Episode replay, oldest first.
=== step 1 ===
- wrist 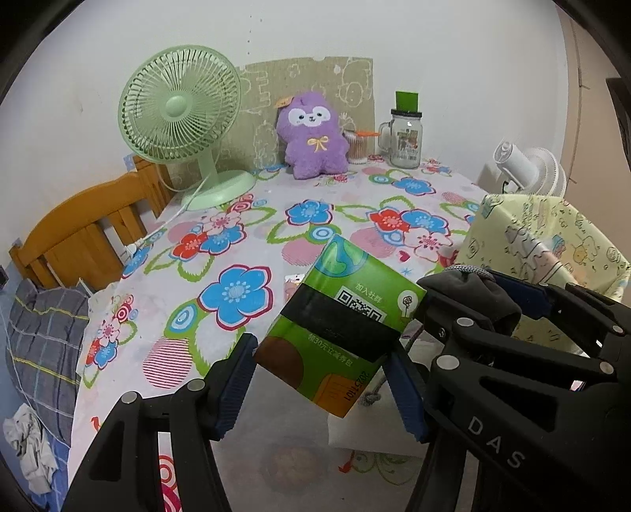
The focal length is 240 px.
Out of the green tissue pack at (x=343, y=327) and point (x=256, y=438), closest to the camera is the green tissue pack at (x=343, y=327).
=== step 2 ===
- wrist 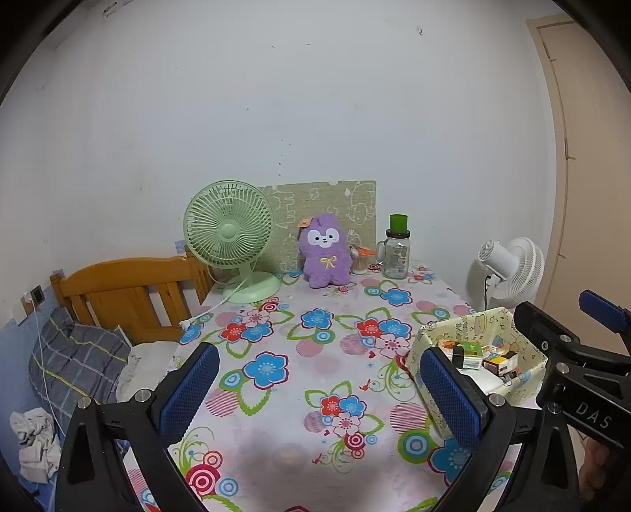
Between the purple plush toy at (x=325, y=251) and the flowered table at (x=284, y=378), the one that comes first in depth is the flowered table.
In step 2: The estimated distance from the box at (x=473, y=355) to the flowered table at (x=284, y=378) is 304 millimetres.
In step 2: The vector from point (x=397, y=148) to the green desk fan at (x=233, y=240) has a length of 584 millimetres.
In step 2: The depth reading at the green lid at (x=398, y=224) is 647 millimetres.
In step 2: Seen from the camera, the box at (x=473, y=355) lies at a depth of 275 millimetres.
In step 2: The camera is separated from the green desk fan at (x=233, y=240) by 520 millimetres.
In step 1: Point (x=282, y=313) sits 107 millimetres from the camera.
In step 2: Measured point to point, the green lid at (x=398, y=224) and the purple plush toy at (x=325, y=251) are 220 millimetres apart.
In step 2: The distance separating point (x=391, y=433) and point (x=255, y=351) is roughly 297 millimetres.
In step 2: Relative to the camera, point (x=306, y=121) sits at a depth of 627 millimetres.
